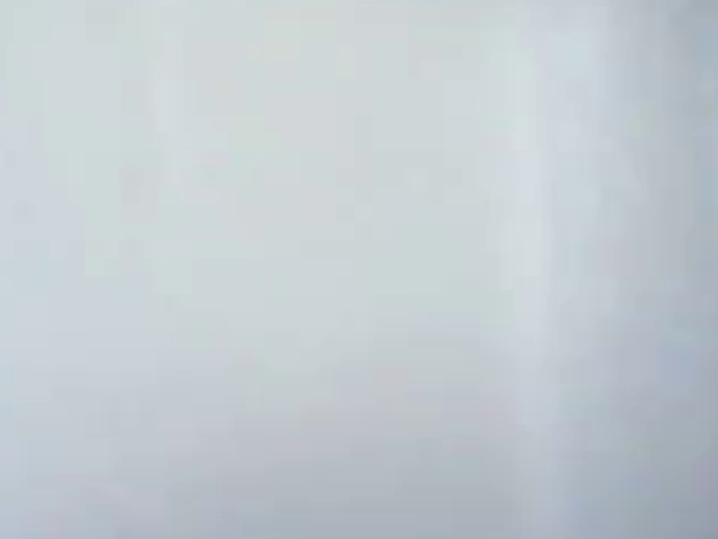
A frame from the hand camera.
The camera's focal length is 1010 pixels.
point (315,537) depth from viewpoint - 24.5 centimeters.
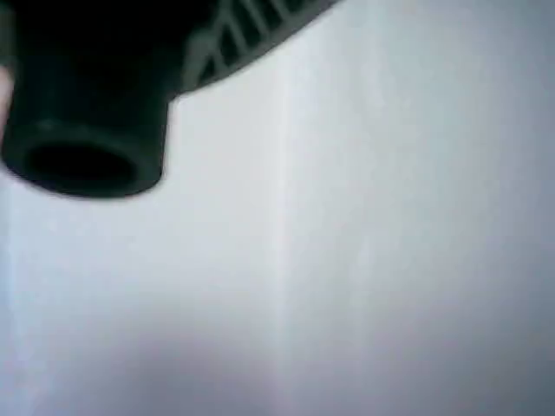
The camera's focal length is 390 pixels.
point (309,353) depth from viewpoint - 22.5 centimeters.
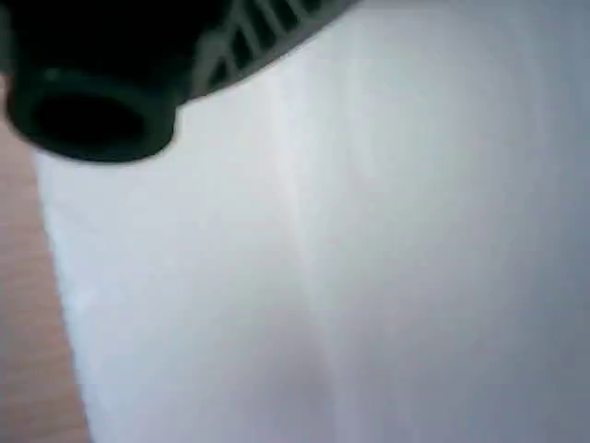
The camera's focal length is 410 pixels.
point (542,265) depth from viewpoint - 24.2 centimeters.
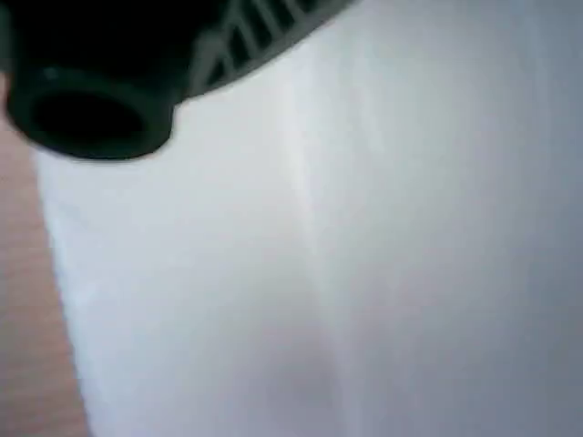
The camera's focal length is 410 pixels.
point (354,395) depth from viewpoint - 24.9 centimeters.
